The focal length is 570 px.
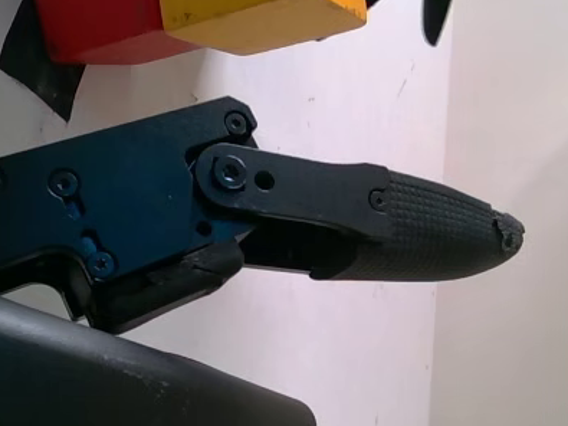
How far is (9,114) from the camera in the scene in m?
0.165

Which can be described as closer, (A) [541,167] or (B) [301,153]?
(B) [301,153]

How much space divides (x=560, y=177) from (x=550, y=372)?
0.196 meters

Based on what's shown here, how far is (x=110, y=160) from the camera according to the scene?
84 mm

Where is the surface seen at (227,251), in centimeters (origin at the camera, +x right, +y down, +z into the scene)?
(-0.9, 0.6, 8.8)

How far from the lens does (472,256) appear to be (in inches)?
4.19

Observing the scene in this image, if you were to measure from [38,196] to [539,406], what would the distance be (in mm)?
499

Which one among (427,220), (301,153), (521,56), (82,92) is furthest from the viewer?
(521,56)

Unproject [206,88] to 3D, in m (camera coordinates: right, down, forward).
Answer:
(-0.035, -0.055, 0.257)

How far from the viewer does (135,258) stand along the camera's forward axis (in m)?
0.082

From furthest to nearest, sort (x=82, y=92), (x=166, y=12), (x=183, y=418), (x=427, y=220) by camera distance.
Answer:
(x=82, y=92) → (x=166, y=12) → (x=427, y=220) → (x=183, y=418)

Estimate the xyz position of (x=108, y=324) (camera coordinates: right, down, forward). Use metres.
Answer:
(-0.026, 0.017, 0.082)

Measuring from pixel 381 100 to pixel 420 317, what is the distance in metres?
0.193

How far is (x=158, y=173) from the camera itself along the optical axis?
8.7 cm

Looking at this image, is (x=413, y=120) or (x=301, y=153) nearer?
(x=301, y=153)

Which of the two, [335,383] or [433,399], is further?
[433,399]

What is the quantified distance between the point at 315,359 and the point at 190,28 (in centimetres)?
22.0

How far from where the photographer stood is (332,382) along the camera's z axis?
0.338 metres

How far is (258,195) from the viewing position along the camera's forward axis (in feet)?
0.295

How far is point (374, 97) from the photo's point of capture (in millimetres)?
452

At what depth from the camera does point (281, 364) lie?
290 mm
